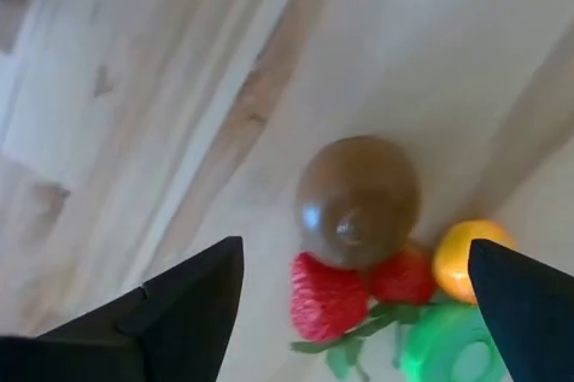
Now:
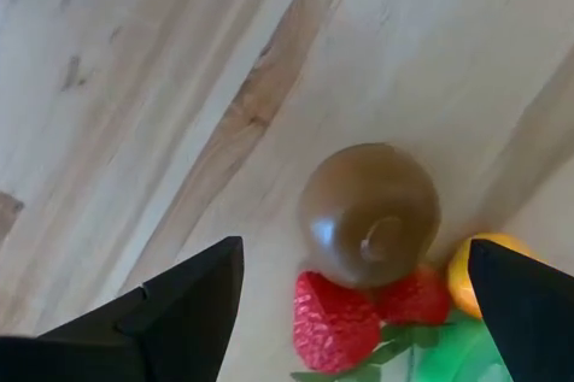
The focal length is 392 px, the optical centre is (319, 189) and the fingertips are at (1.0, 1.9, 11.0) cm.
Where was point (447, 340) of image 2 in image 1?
[428, 317]
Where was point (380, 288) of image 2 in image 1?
[365, 269]
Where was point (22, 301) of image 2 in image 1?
[74, 273]
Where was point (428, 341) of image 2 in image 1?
[410, 318]
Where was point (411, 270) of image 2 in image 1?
[395, 254]
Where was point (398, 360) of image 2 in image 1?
[384, 335]
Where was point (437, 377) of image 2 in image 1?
[416, 350]
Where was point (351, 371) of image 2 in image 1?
[339, 342]
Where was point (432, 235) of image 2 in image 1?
[414, 223]
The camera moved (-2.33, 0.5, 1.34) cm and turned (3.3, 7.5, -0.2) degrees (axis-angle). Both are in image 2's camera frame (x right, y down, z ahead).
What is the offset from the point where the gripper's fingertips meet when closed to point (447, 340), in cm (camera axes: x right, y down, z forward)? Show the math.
Same point in image 1: (428, 317)
Lens distortion: small
Without the rotation = (428, 317) rotated by (-3.3, -7.5, 0.2) degrees = (376, 339)
Disparity in x = 376 - 447 = -71 px
Pixels from centre = 376 - 319 = 57 px
Depth = (focal length * move right - pixels from centre * move ahead) / disparity = (392 * (-2.33) - 57 * 1.34) / (-71) = (-913.36 - 76.38) / (-71) = -989.74 / (-71) = 13.9 cm
Right of the camera = (x - centre x) * depth / focal length = (447 - 319) * 13.9 / 392 = 4.5 cm
Down from the camera = (y - centre y) * depth / focal length = (340 - 189) * 13.9 / 392 = 5.4 cm
Offset = (right, down, depth) - fingertips = (4.5, 5.4, 13.9) - (1.0, 1.9, 11.0) = (3.5, 3.5, 2.9) cm
Is that point where the fingertips would close? no
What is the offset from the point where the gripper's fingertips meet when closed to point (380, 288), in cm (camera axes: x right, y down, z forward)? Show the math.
Same point in image 1: (365, 269)
Lens distortion: small
Without the rotation = (365, 269) rotated by (-3.3, -7.5, 0.2) degrees = (313, 292)
Disparity in x = 313 - 380 = -67 px
Pixels from centre = 313 - 319 = -6 px
Depth = (focal length * move right - pixels from centre * move ahead) / disparity = (392 * (-2.33) - (-6) * 1.34) / (-67) = (-913.36 - (-8.04)) / (-67) = -905.32 / (-67) = 13.5 cm
Right of the camera = (x - centre x) * depth / focal length = (380 - 319) * 13.5 / 392 = 2.1 cm
Down from the camera = (y - centre y) * depth / focal length = (288 - 189) * 13.5 / 392 = 3.4 cm
Offset = (right, down, depth) - fingertips = (2.1, 3.4, 13.5) - (1.0, 1.9, 11.0) = (1.1, 1.5, 2.5) cm
Is that point where the fingertips would close? no
